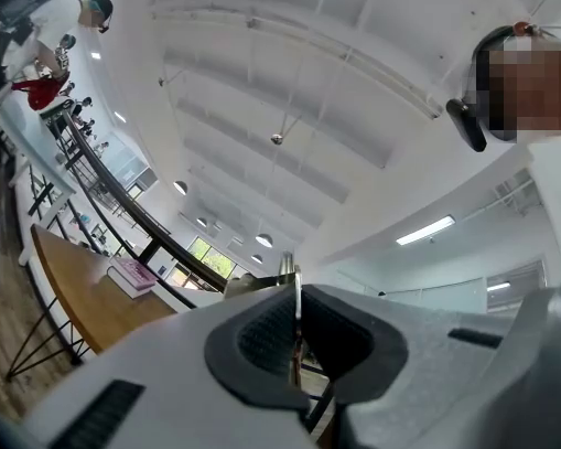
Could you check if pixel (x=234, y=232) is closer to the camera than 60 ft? yes
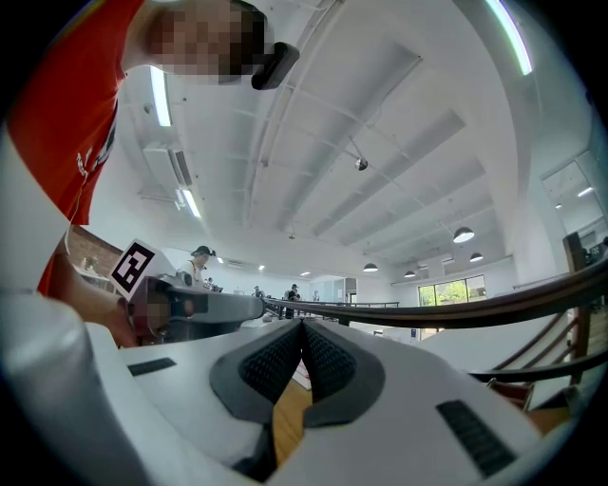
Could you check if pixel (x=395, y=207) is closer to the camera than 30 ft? yes
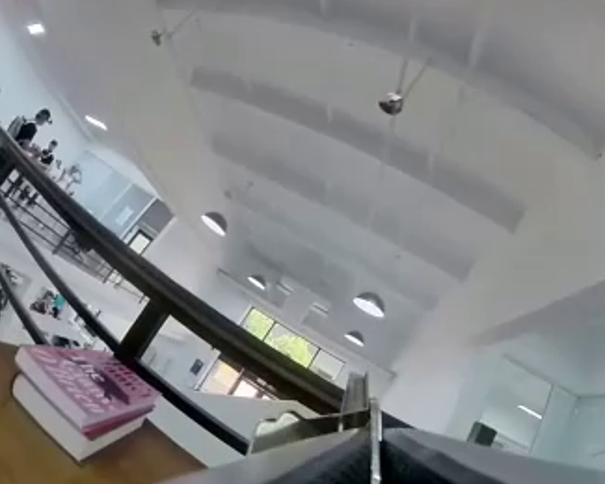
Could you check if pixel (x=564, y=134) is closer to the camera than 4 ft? no
